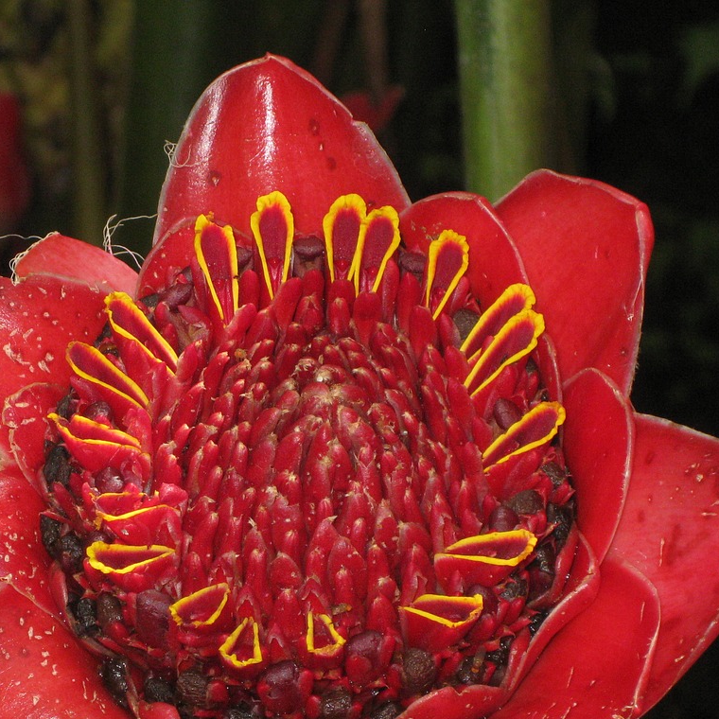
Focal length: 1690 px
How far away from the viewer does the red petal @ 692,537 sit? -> about 29 centimeters
